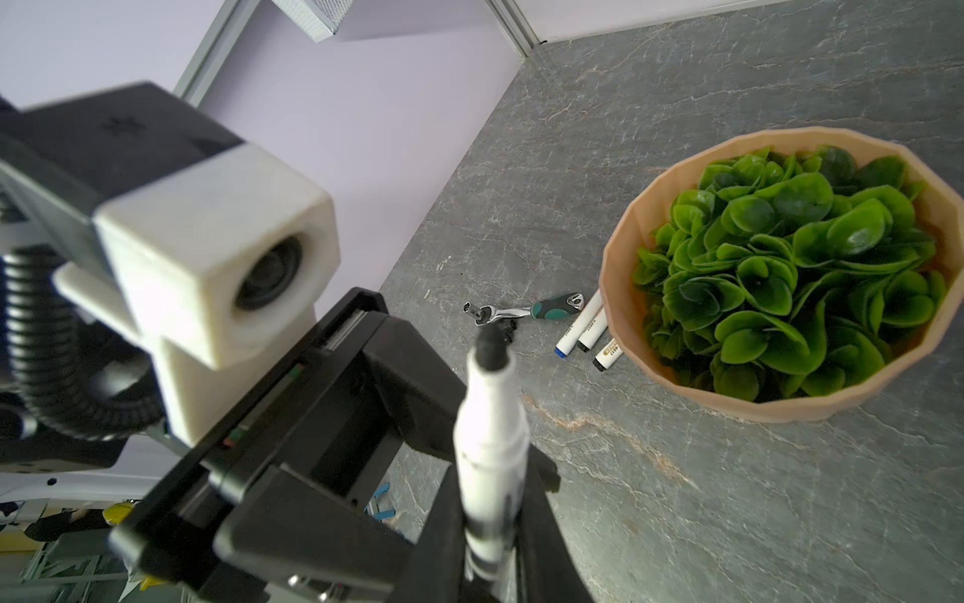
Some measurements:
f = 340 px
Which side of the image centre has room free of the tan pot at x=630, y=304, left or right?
left

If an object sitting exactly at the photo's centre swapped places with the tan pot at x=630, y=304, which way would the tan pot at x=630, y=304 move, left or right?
left

